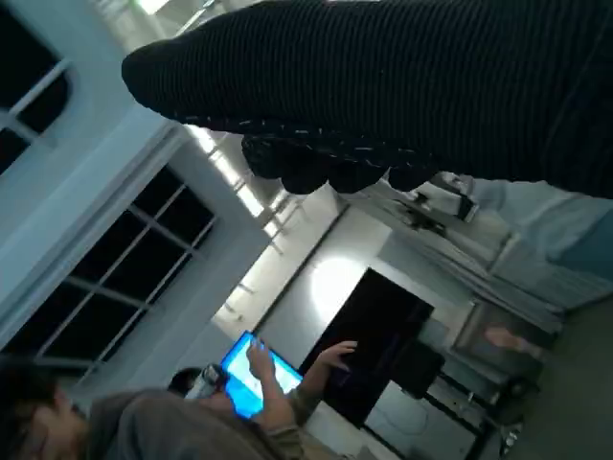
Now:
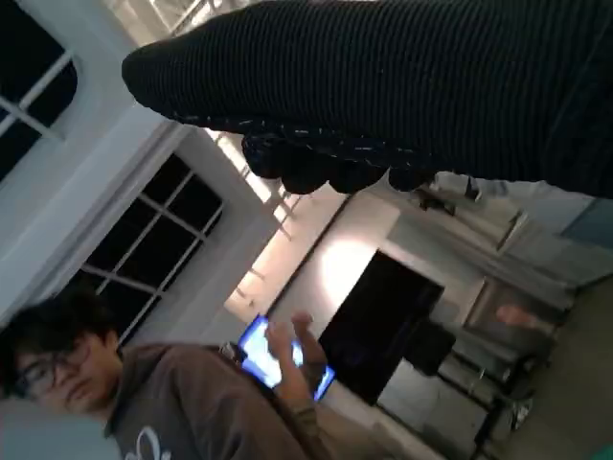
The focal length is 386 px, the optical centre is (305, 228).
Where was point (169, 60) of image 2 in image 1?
on the gripper
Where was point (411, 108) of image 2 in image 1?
on the gripper
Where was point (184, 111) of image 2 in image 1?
on the gripper
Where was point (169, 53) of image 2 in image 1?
on the gripper
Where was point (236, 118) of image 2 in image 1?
on the gripper
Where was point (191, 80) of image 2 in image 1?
on the gripper
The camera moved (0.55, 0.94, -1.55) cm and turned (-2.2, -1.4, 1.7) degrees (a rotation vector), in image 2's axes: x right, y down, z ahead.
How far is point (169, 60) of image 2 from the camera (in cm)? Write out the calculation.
In image 1: it moves with the camera, so can't triangulate
Depth by eye ≈ 7.6 cm
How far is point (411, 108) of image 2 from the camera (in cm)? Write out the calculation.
In image 1: it moves with the camera, so can't triangulate
Depth by eye ≈ 5.9 cm
